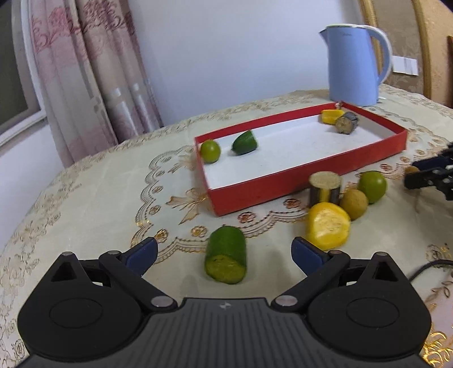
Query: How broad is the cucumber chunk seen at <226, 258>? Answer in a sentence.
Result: In reality, the cucumber chunk seen at <226, 258> is 3.1 centimeters wide.
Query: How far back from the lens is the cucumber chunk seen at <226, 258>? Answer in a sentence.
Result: From the viewpoint of this photo, the cucumber chunk seen at <226, 258> is 14.9 centimeters away.
